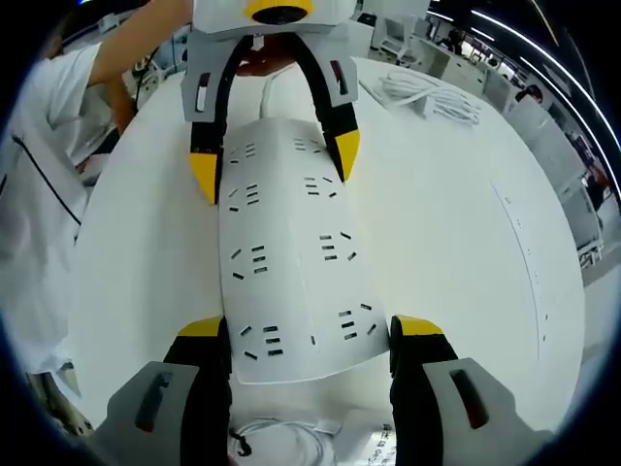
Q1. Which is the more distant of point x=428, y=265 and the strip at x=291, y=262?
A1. point x=428, y=265

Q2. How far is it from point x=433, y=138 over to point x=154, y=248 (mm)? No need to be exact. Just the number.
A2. 354

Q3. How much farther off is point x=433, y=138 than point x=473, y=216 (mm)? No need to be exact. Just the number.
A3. 55

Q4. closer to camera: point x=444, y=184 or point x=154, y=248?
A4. point x=154, y=248

